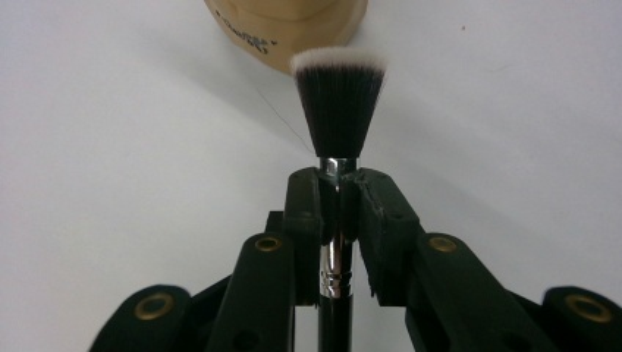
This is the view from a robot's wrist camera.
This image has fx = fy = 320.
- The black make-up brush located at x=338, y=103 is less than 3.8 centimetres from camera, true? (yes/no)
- No.
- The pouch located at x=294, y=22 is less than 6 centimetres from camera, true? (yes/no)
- No.
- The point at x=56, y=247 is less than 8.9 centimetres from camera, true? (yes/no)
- No.
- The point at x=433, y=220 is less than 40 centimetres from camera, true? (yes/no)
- Yes.
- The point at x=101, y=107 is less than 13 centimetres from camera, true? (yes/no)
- No.
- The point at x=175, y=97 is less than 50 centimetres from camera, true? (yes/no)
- Yes.
